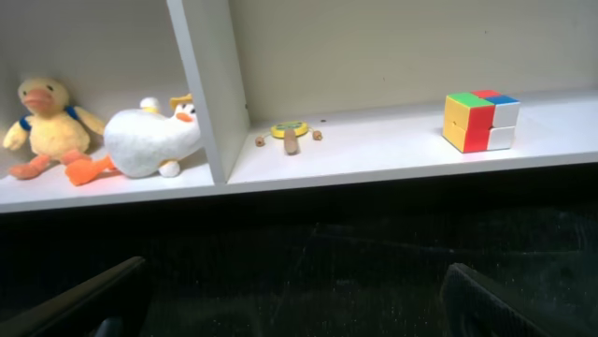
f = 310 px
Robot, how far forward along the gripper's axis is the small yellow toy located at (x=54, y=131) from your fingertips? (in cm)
26.1 centimetres
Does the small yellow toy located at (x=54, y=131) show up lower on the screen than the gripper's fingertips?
No
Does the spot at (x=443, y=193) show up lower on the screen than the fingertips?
No
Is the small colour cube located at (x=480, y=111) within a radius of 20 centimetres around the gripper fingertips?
No
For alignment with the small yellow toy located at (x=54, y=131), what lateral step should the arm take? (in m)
Left: 0.329 metres
